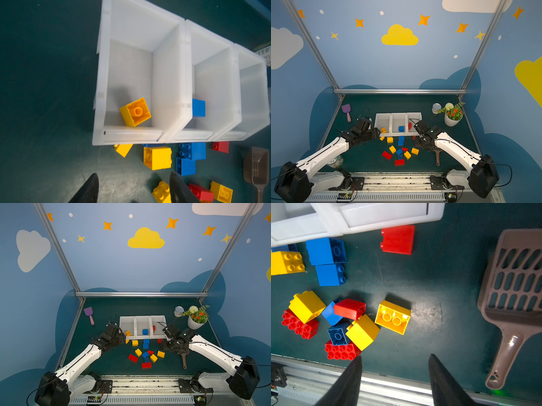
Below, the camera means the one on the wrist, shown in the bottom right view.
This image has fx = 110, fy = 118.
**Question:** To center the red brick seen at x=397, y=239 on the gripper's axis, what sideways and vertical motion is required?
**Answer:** 0.3 inches right and 3.2 inches up

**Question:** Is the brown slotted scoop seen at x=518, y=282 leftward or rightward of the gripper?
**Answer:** Right

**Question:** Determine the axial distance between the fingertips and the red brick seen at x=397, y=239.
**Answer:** 4.0 inches

